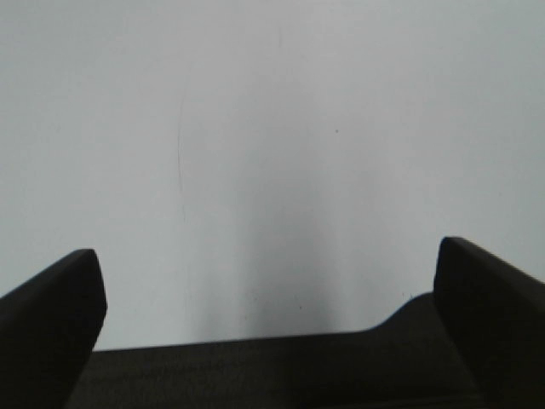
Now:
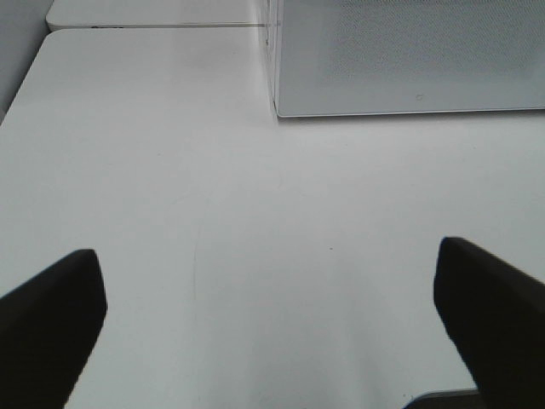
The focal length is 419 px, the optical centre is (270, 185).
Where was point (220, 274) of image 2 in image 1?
[206, 152]
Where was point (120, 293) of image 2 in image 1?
[92, 172]
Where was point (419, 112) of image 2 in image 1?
out of view
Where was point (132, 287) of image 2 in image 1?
[105, 165]
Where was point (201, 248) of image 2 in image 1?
[183, 118]
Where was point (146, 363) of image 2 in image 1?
[129, 250]
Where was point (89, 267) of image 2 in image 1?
on the gripper
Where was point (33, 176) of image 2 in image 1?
out of view
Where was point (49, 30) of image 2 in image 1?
out of view
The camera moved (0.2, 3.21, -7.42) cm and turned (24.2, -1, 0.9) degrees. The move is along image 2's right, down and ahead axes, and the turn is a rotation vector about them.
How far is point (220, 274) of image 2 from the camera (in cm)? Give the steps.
Same point in image 1: (206, 152)
Lens distortion: small
With the camera's turn undone = (206, 152) rotated by (-24.2, 1, -0.9) degrees = (211, 336)
Parallax in y = 336 − 274 = 62 px
Pixels from centre = 336 − 185 = 151 px
Depth = (focal length × move down − pixels from centre × move ahead) ÷ parallax = (419 × 3.21 − 151 × (-7.42)) ÷ 62 = (1344.99 − (-1120.42)) ÷ 62 = 2465.41 ÷ 62 = 39.8 cm
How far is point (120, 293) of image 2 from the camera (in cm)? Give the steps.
Same point in image 1: (92, 172)
Lens distortion: small
With the camera's turn undone = (92, 172) rotated by (-24.2, 1, -0.9) degrees = (88, 360)
Parallax in y = 360 − 293 = 67 px
Pixels from centre = 360 − 185 = 175 px
Depth = (focal length × move down − pixels from centre × move ahead) ÷ parallax = (419 × 3.21 − 175 × (-7.42)) ÷ 67 = (1344.99 − (-1298.5)) ÷ 67 = 2643.49 ÷ 67 = 39.5 cm
